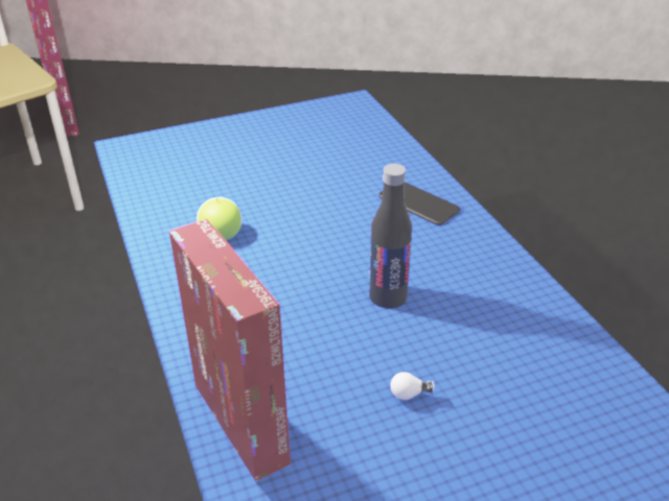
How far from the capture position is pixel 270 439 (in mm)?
893

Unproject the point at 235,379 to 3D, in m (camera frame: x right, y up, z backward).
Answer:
(-0.109, -0.143, -0.840)

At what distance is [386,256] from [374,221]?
0.176 feet

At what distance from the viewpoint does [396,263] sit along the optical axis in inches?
43.94

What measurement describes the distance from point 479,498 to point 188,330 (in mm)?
409

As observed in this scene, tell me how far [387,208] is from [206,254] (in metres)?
0.321

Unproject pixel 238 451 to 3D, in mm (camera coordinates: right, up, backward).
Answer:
(-119, -250, -945)

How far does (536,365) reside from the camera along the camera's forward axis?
1.074 metres

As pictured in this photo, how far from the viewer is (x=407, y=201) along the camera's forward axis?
1386 millimetres

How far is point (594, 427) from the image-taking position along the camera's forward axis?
988 millimetres

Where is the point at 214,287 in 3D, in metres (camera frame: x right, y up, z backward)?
(-0.126, -0.039, -0.801)

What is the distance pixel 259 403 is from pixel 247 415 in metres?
0.021

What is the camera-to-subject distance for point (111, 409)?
1.860m

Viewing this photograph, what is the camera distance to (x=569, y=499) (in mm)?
903

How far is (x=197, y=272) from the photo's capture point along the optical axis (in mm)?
833

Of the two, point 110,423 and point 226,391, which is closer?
point 226,391

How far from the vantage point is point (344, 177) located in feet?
4.814

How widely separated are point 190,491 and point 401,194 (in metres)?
0.956

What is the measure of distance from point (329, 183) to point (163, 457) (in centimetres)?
77.6

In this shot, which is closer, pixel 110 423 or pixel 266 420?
pixel 266 420
